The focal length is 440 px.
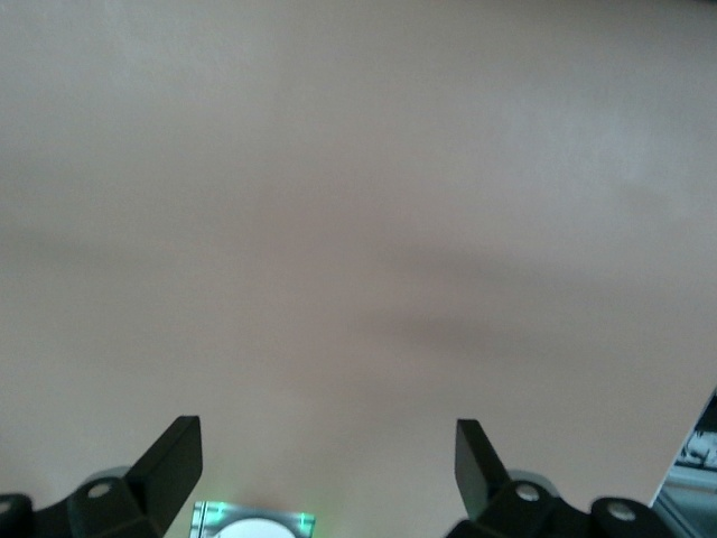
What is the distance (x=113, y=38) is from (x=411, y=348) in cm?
53.5

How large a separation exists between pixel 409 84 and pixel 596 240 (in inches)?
13.22

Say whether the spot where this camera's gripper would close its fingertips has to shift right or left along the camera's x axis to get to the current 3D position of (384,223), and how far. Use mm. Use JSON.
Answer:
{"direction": "right", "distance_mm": 42}

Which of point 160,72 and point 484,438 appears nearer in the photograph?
point 484,438

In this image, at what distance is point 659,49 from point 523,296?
0.351 meters

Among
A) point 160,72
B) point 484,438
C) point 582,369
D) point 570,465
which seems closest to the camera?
point 484,438

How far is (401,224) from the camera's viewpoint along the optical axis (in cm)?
57.4

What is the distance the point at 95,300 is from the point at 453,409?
0.533 metres

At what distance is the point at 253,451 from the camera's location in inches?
26.04

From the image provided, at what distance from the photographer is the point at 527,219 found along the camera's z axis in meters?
0.586

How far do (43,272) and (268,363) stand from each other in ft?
1.033

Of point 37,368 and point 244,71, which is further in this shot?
point 37,368

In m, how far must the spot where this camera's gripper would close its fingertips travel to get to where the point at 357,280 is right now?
0.431

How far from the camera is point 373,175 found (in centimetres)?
55.2

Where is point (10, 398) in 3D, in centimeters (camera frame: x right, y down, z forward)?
(-49.4, 18.0, 60.6)

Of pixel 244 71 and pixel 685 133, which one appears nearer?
pixel 244 71

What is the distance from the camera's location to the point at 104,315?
1.903 ft

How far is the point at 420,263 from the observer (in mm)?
593

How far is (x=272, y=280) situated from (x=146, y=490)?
0.476m

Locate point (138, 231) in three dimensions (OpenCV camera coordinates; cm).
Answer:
(-28.4, -5.0, 55.0)

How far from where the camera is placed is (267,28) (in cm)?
49.5

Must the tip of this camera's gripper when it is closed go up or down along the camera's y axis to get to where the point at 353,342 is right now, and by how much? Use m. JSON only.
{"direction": "down", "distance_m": 0.042}

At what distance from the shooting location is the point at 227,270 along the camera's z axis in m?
0.574

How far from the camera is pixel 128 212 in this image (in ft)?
1.779

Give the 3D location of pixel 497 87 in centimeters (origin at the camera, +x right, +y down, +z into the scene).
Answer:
(16.9, -22.6, 53.3)

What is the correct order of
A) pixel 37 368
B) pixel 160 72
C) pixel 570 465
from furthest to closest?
pixel 570 465 → pixel 37 368 → pixel 160 72

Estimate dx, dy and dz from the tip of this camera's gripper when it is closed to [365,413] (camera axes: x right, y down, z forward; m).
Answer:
(0.018, 0.156, 0.492)
